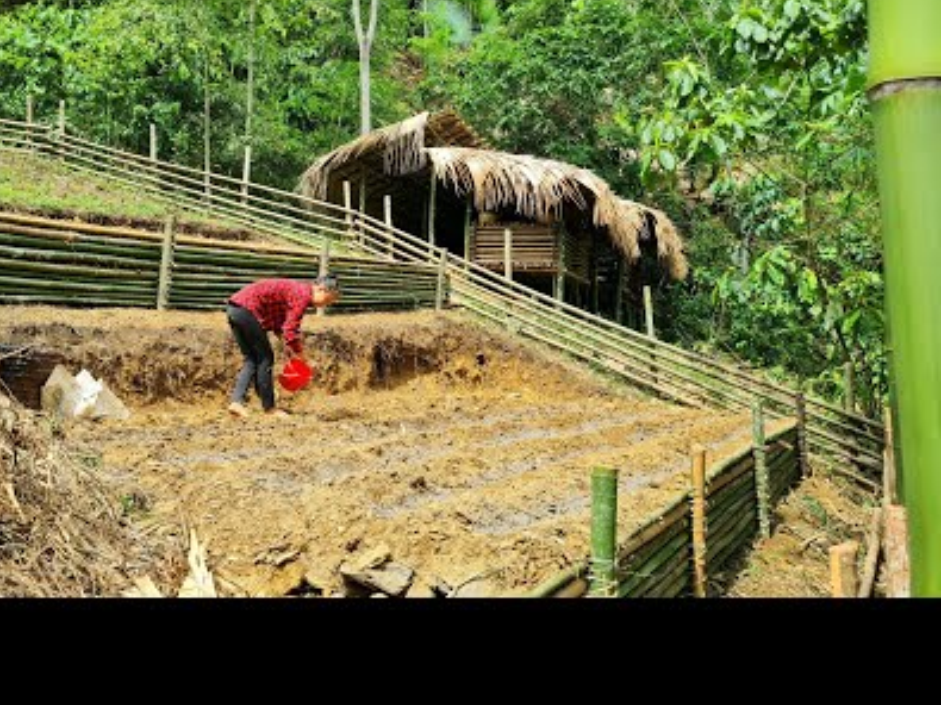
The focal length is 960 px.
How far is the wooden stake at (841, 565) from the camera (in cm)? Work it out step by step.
Edges: (843, 542), (843, 597)
True size ~ 23.2 cm
Apparent size = 597 - 542 = 55 px
Depth = focal length * true size / apparent size = 960 * 23.2 / 55 = 404.9 cm
